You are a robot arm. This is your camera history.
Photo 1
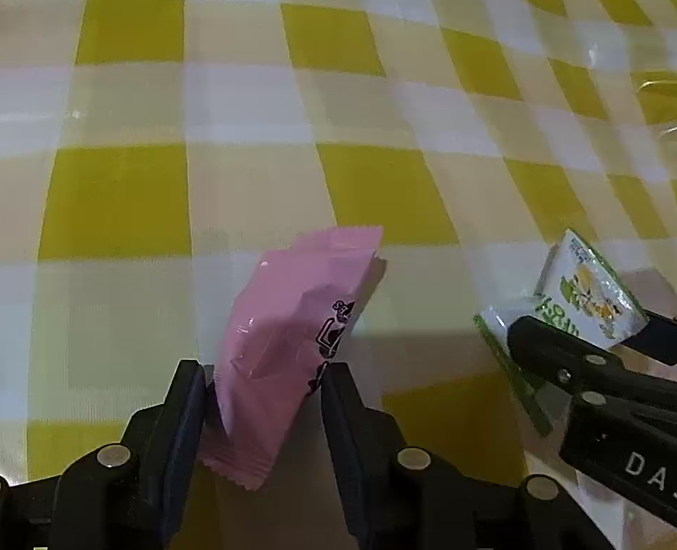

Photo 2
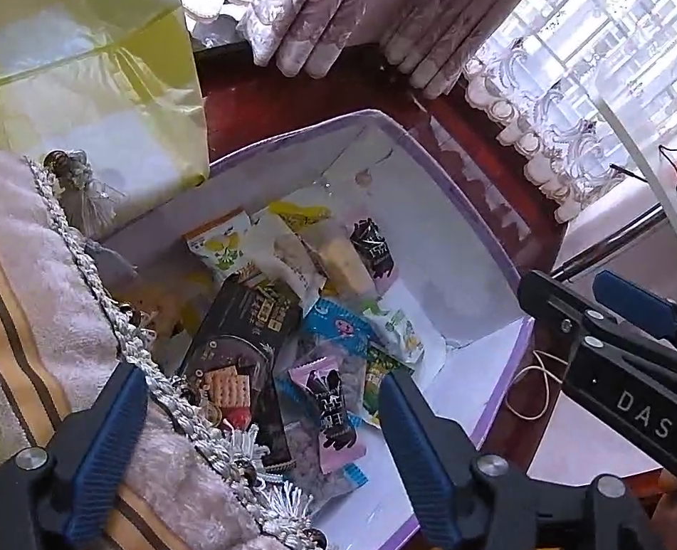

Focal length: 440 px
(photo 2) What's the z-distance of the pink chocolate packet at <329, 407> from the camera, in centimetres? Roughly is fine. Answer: About 31 cm.
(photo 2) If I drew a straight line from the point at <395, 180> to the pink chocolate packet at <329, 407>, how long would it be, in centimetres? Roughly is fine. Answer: Around 22 cm.
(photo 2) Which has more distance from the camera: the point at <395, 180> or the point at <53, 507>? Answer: The more distant is the point at <395, 180>.
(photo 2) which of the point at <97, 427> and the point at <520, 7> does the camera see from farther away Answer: The point at <520, 7> is further.
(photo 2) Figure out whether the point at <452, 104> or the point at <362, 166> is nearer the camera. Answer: The closer one is the point at <362, 166>.
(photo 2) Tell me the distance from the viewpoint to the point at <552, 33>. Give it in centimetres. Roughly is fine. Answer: 129 cm.
